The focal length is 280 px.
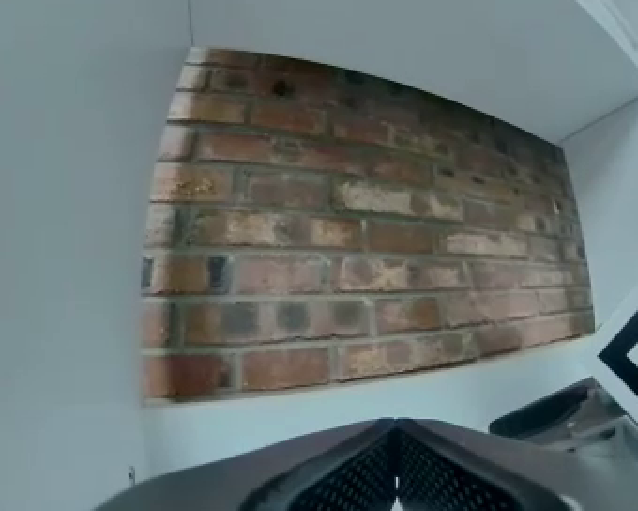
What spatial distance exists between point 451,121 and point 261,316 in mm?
498

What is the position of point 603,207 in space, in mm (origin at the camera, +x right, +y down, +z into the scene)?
(518, -108, 356)

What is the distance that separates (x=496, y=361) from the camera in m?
0.310

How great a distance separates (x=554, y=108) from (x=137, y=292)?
0.670 metres

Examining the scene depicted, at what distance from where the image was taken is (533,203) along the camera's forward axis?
0.505 metres

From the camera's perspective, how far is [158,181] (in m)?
0.368

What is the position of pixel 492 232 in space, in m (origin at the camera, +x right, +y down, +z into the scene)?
(0.318, -0.050, 0.459)

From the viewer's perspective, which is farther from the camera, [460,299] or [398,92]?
[398,92]

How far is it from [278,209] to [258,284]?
4.06 inches

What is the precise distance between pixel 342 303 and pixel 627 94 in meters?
0.613

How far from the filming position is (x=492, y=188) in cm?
48.4

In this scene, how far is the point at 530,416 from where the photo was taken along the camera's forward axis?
0.147 meters

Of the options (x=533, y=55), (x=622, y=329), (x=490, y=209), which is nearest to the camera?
(x=622, y=329)

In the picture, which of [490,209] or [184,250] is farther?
[490,209]

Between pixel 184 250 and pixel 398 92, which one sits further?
pixel 398 92

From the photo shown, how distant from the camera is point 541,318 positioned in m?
0.442

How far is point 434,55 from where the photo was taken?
335mm

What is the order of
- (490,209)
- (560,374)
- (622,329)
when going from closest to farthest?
1. (622,329)
2. (560,374)
3. (490,209)

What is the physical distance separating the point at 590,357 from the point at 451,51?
421 mm

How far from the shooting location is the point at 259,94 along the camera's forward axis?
0.425m

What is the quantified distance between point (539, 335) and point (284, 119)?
608 millimetres

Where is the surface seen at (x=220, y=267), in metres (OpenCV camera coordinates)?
(-0.122, 0.014, 0.359)

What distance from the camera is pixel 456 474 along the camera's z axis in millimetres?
56
